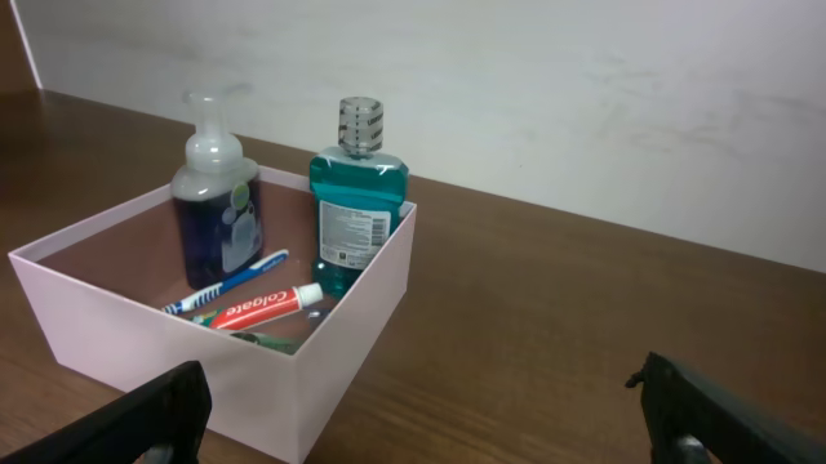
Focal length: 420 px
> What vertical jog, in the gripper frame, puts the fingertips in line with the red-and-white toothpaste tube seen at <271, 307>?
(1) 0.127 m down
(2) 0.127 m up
1
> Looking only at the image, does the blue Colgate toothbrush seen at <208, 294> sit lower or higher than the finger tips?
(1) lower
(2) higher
2
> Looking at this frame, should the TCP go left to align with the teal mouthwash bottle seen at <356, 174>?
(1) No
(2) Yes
2
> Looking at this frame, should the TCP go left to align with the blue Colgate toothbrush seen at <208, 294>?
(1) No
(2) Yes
2
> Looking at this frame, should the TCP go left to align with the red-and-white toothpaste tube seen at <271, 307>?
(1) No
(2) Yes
2
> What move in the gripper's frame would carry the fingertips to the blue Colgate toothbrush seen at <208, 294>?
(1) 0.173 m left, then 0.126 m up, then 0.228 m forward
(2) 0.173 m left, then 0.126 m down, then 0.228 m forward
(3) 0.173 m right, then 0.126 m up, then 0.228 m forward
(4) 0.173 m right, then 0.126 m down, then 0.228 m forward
2
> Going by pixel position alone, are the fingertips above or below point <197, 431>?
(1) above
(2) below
1
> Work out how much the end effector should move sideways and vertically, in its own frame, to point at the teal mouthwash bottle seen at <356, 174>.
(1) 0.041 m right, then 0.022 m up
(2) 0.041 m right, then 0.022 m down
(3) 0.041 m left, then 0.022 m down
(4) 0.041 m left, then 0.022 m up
3
